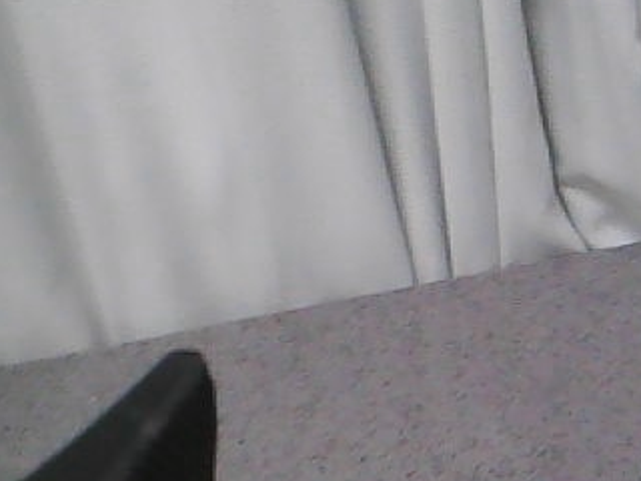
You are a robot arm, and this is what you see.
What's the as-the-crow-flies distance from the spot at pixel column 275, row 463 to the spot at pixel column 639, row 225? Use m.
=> ~0.289 m
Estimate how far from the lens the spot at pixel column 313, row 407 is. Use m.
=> ~0.565 m
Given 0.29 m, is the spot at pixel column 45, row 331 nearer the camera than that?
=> No
